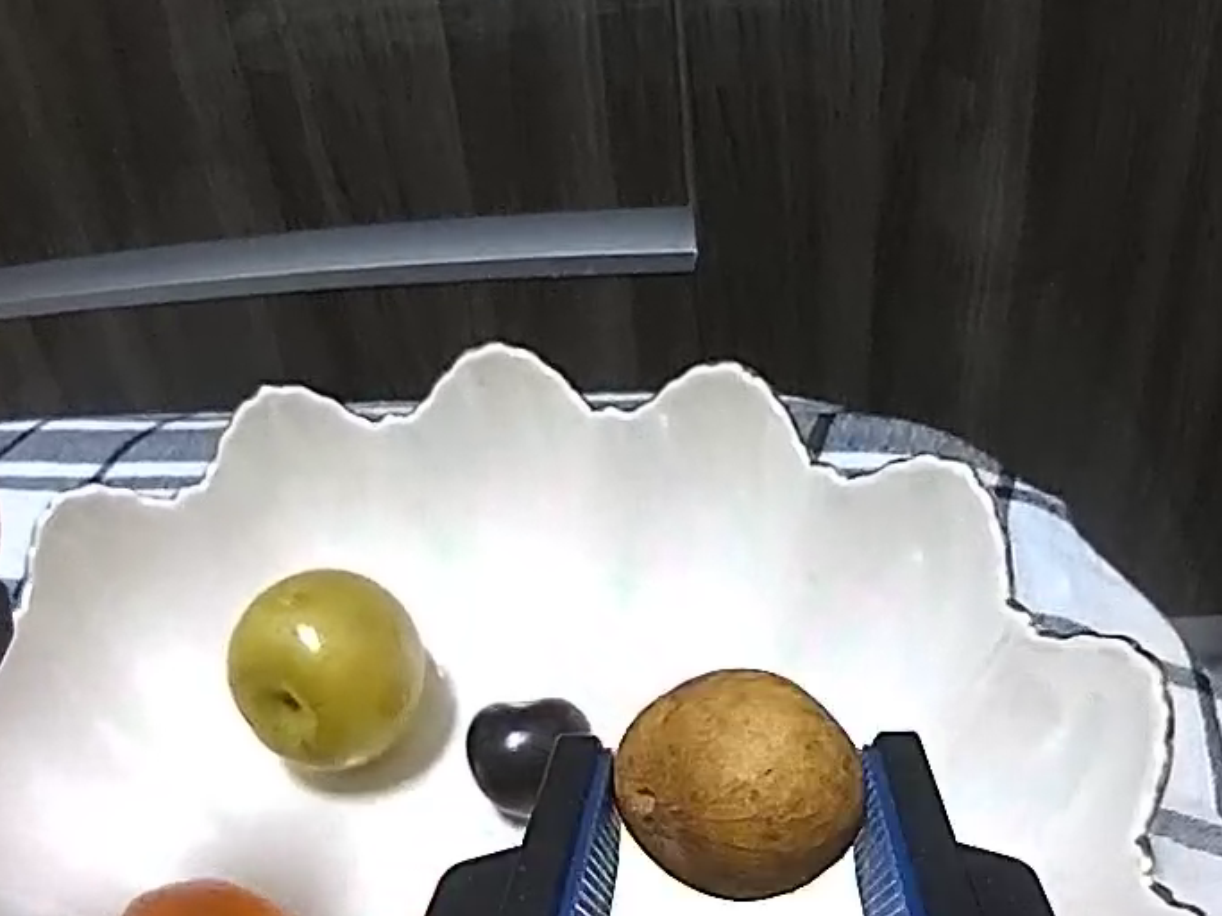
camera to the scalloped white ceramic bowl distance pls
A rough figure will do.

I'd say 28 centimeters.

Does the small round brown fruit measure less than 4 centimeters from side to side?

Yes

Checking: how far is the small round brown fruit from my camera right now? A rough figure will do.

It's roughly 11 centimeters from the lens.

